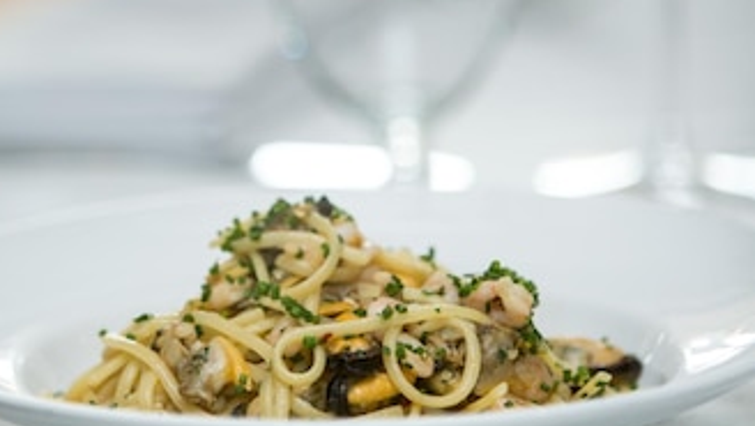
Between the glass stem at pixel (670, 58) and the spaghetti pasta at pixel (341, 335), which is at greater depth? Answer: The glass stem
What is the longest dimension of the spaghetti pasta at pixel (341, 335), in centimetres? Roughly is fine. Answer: 14 cm
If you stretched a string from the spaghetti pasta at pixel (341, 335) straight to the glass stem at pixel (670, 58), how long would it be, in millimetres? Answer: 367 mm
